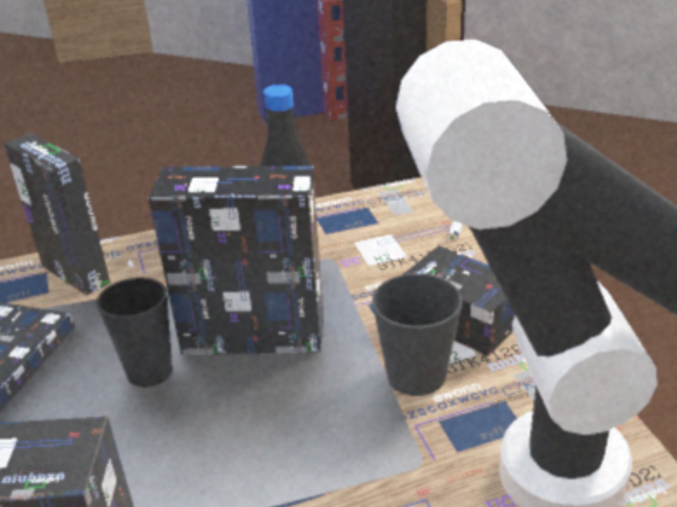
[request] What's the distance from my viewpoint to the spot at pixel (326,431) (cm)?
[reply] Estimated at 84.1cm.
[request] What's the z-distance of the spot at pixel (331,397) from the camera (cm)?
[reply] Close to 88.1cm.
[request] When you look at this photo, can you tell me which of the two, the spot at pixel (331,459) or the spot at pixel (582,206), is positioned farther away from the camera that took it?
[reply] The spot at pixel (331,459) sits farther back.
[request] what is distance of the spot at pixel (530,346) to the camera
Give it in cm.
[reply] The camera is 68.5cm from the spot at pixel (530,346).
[request] Tell me the distance between the spot at pixel (331,459) and the spot at pixel (601,227). Give it in cm.
[reply] Best guess: 37.3cm.
[request] What depth does the camera see the spot at pixel (601,227) at (cm)?
[reply] Looks like 56.8cm.
